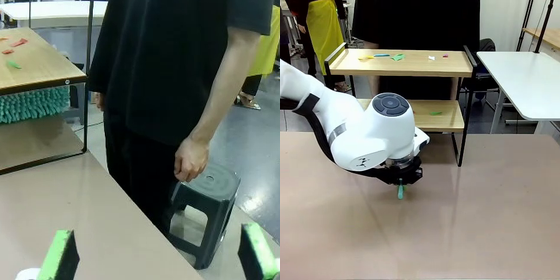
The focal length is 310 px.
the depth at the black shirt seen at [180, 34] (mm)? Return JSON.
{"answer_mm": 600}
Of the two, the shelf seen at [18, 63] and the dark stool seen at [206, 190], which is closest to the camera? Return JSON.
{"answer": "shelf"}
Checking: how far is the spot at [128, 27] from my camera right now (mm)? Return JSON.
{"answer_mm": 676}
